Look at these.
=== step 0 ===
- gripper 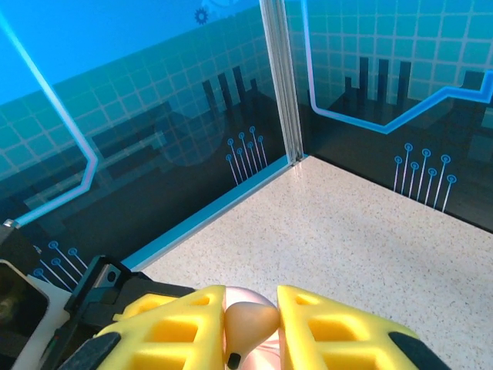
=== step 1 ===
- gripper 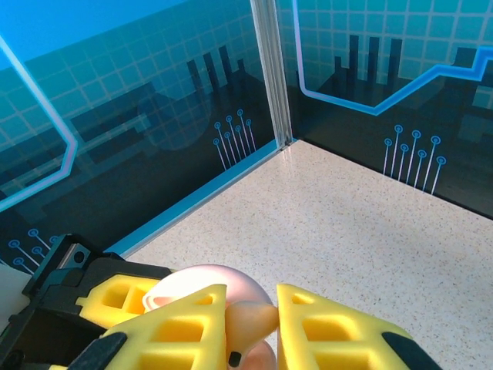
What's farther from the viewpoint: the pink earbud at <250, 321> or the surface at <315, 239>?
surface at <315, 239>

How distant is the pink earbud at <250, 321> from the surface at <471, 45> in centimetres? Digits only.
54.9

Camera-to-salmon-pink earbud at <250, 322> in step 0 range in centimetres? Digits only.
8.6

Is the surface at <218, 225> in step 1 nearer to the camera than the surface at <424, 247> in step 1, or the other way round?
surface at <424, 247> in step 1

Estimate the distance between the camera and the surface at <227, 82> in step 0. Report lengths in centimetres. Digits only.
72.1

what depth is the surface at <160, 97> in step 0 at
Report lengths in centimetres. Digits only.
64.1

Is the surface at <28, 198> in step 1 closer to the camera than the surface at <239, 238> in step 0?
yes

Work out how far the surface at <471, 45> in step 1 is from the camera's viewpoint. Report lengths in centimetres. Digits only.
44.3

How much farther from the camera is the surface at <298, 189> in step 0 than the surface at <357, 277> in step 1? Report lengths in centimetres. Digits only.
26.3

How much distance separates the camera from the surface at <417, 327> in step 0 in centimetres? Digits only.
46.8

